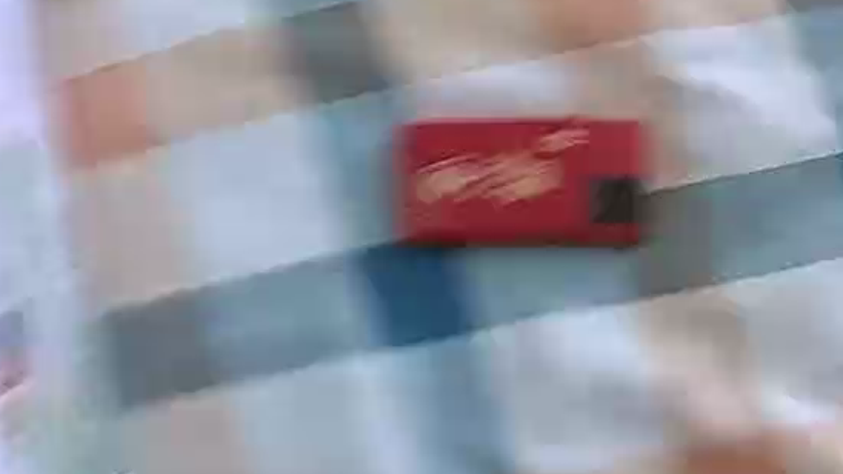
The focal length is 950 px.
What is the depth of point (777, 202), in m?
0.248
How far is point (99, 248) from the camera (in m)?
0.275
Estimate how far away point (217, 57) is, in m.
0.276
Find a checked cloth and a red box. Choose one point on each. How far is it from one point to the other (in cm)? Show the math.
Checked cloth: at (805, 445), depth ~ 23.9 cm
Red box: at (522, 182), depth ~ 25.6 cm
Offset across the image ~ 10.9 cm
Depth offset = 25.6 - 23.9 = 1.7 cm
Total distance = sqrt(offset across the image**2 + depth offset**2) = sqrt(10.9**2 + 1.7**2) = 11.0 cm
